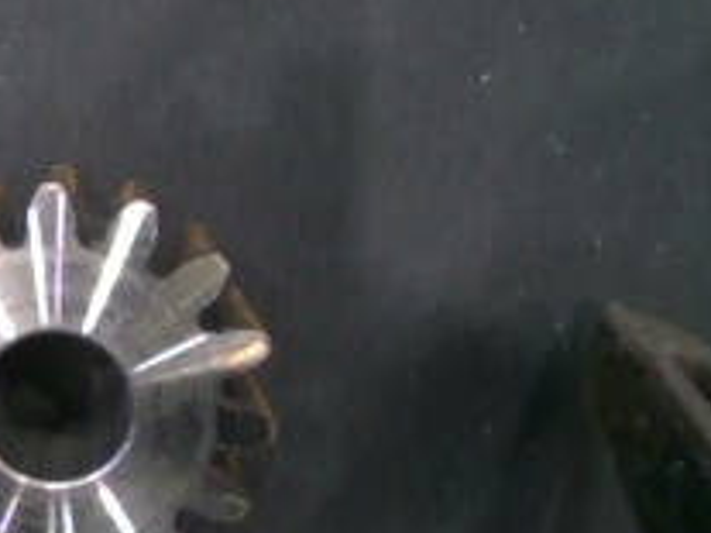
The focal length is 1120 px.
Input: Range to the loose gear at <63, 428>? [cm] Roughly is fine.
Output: 12 cm
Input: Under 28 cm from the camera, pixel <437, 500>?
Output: Yep
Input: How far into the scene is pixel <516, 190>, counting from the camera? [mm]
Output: 134 mm
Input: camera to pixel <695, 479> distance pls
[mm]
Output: 110 mm
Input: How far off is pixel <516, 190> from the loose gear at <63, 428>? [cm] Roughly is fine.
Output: 6 cm
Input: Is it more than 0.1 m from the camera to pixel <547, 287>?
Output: Yep
